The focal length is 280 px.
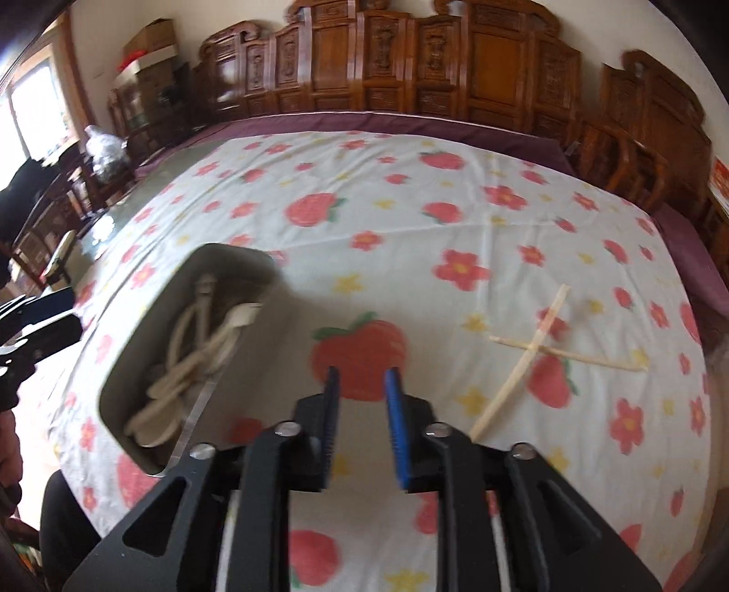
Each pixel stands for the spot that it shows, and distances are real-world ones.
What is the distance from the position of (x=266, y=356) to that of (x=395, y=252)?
17.0 centimetres

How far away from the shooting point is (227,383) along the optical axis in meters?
0.179

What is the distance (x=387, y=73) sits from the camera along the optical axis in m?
0.866

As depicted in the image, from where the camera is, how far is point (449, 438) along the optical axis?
0.231ft

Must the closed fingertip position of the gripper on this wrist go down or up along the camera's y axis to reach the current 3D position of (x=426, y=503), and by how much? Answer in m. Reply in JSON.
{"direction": "down", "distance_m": 0.100}

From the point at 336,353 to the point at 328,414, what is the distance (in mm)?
147

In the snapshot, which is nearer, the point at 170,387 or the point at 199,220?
the point at 170,387

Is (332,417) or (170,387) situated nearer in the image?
(332,417)

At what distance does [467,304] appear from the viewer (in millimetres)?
251

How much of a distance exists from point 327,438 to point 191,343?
8.95 inches

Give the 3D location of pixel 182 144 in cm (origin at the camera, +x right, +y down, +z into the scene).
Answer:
(-99.3, -89.5, 110.9)

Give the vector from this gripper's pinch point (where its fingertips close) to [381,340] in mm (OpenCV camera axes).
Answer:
(15, -8, 107)

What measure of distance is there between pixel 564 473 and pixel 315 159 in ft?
1.847

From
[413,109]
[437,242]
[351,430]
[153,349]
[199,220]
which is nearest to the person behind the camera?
[351,430]

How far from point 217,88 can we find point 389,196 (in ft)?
5.527

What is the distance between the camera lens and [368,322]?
24.8 centimetres

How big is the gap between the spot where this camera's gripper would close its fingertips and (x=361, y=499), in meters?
0.103

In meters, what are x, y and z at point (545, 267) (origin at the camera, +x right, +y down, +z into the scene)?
(0.209, -0.046, 0.271)

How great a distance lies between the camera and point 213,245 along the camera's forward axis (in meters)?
0.252

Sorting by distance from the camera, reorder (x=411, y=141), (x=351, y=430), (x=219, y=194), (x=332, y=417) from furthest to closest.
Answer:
(x=411, y=141)
(x=219, y=194)
(x=351, y=430)
(x=332, y=417)

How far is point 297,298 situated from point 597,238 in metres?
0.421

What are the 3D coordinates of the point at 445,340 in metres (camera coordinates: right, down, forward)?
(0.070, 0.029, 0.231)

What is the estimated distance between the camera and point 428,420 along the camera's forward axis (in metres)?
0.084

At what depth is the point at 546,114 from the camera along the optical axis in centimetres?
71.4

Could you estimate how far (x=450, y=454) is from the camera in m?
0.064

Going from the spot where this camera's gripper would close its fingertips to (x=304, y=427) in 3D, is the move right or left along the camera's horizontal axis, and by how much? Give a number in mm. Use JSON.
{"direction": "left", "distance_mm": 19}

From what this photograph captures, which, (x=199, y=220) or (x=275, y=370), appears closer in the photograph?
(x=275, y=370)
